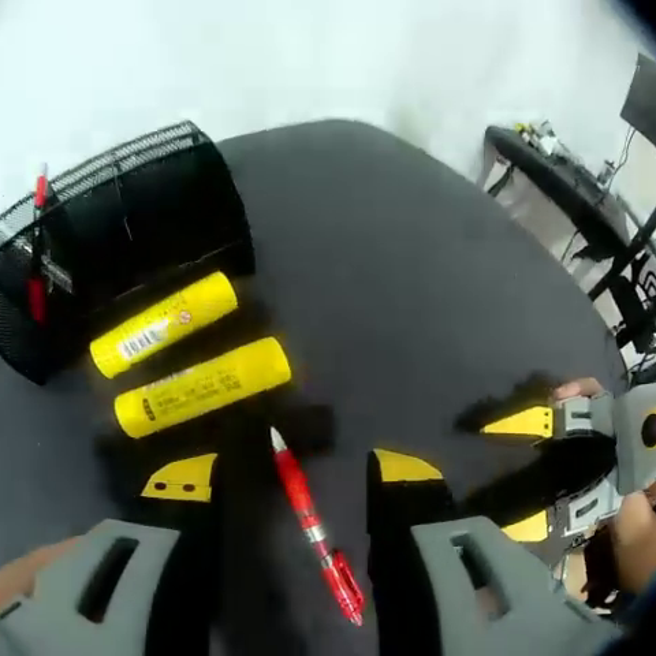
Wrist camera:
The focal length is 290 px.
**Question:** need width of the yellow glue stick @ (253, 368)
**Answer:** A grasp on the yellow glue stick @ (253, 368) requires a jaw opening of about 28 mm.

